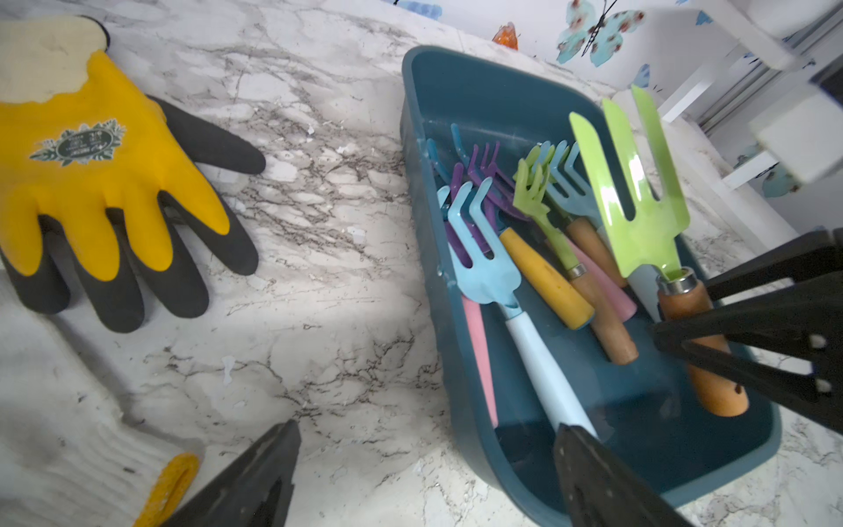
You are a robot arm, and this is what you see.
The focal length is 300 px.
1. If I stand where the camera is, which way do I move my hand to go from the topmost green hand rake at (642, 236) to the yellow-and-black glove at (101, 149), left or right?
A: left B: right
A
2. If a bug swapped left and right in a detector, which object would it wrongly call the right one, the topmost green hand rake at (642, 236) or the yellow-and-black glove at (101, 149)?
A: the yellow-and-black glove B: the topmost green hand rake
A
